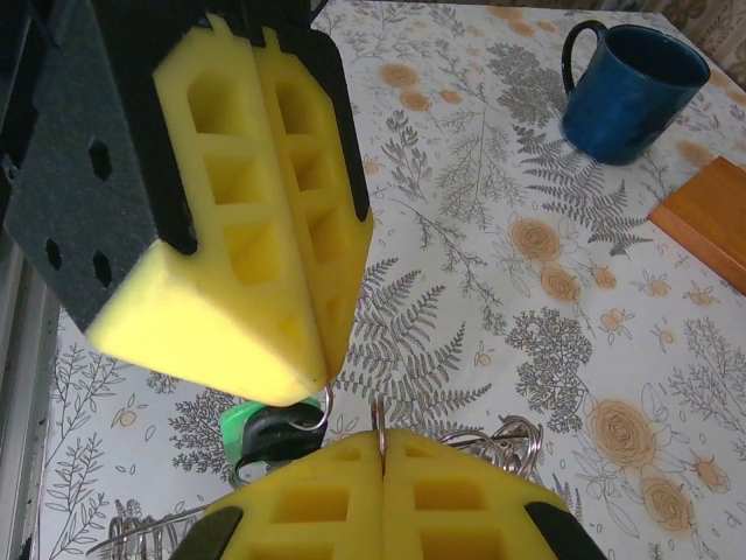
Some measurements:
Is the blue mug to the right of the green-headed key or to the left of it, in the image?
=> Right
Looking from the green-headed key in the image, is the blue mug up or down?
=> Up
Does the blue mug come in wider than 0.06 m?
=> Yes
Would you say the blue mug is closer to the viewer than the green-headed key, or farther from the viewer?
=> Farther
